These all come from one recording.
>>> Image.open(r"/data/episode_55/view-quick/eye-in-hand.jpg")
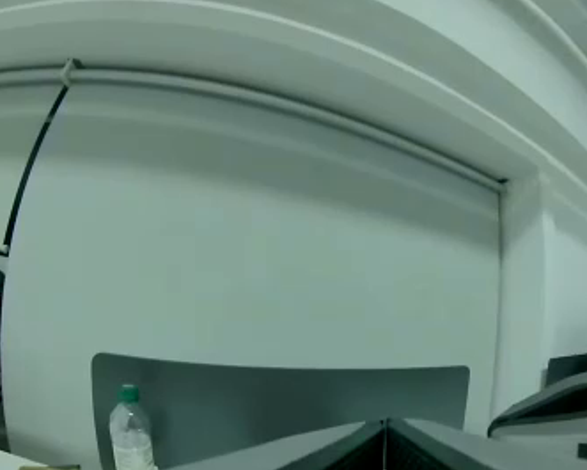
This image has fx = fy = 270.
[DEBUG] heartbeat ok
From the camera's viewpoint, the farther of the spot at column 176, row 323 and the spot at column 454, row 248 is the spot at column 454, row 248.
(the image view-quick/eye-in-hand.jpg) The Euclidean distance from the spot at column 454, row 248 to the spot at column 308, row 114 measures 28.5 inches.
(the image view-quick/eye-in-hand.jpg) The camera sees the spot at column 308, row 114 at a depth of 36.1 inches.
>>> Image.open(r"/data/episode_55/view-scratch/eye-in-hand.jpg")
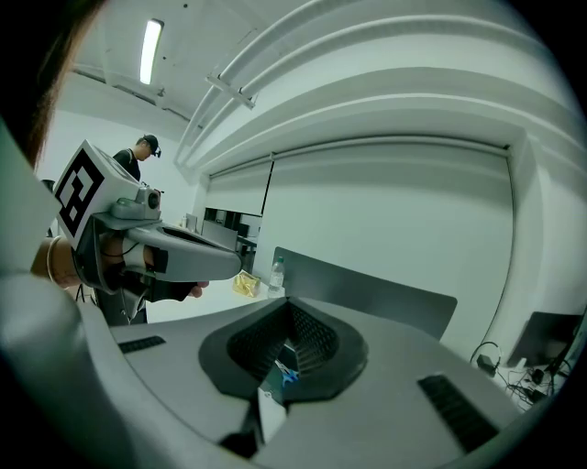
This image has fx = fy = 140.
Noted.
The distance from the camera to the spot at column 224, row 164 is 68.2 inches.
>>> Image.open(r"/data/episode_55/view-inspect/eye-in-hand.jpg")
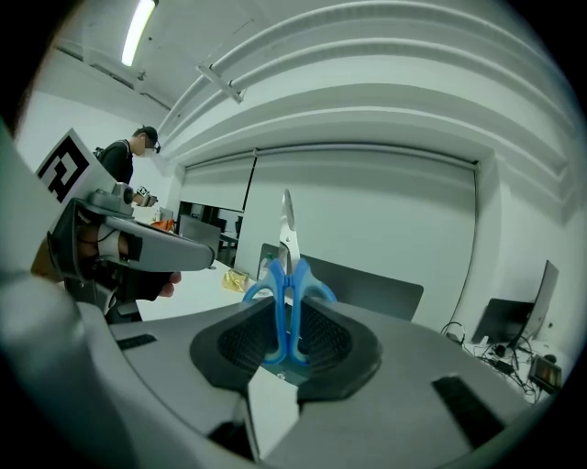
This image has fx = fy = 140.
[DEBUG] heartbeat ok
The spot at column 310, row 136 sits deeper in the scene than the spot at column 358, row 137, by 4.9 inches.
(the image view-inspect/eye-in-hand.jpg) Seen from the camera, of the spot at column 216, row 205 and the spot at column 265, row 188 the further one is the spot at column 216, row 205.
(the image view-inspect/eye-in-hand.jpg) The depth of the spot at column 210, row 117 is 44.8 inches.
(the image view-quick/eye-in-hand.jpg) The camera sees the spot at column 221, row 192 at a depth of 32.7 inches.
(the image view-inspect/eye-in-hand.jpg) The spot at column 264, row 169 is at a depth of 46.7 inches.
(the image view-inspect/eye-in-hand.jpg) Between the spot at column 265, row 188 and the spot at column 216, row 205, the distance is 28.4 inches.
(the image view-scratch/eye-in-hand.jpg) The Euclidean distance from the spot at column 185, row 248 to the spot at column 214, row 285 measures 27.1 inches.
